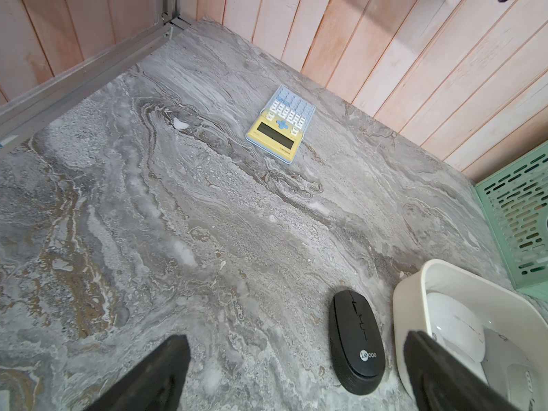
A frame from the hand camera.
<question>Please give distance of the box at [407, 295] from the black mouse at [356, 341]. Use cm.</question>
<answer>It's about 9.6 cm.</answer>
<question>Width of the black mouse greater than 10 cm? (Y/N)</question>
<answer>N</answer>
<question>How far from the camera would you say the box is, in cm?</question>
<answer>29.0 cm.</answer>
